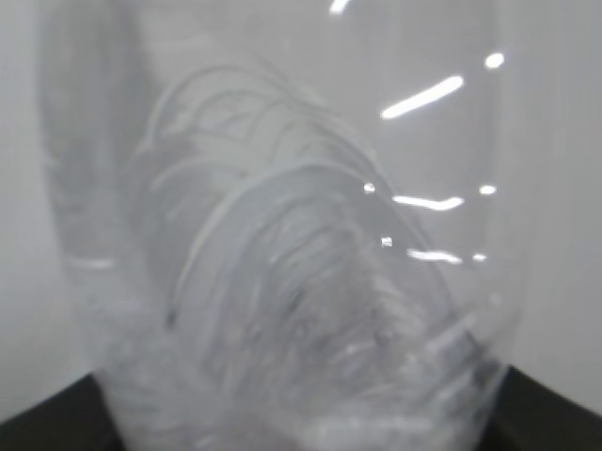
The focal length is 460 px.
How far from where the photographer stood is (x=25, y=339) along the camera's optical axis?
0.905 feet

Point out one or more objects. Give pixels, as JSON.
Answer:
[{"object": "clear ribbed bottle", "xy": [301, 282]}]

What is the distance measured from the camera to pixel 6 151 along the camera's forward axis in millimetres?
338

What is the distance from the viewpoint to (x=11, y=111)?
0.36m

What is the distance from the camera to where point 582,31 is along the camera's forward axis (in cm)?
39.6

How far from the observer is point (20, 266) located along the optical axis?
29.9 centimetres

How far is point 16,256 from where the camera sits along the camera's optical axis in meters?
0.30

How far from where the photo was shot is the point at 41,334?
28.5cm

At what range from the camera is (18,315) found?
28.0 cm

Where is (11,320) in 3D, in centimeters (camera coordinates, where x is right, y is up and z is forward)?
(-17.3, -6.7, 27.6)
